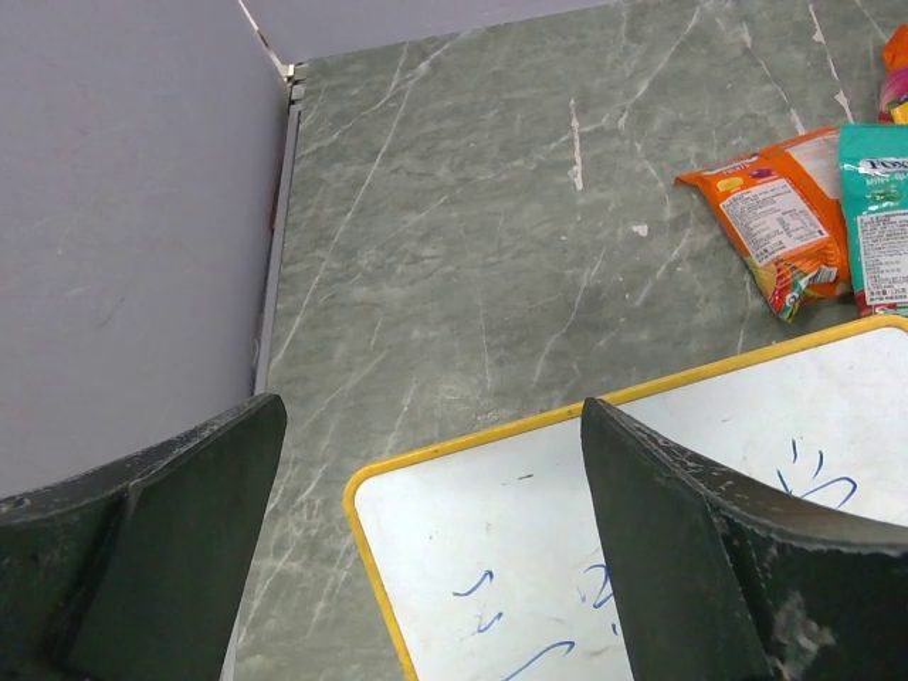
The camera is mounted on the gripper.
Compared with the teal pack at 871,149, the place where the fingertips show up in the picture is lower.
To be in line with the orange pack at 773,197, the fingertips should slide 23 cm right.
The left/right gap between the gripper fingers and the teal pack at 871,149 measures 28 cm right.
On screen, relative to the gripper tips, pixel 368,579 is lower.
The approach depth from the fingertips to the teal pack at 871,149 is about 26 cm.
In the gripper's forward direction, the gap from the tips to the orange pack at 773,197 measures 26 cm.
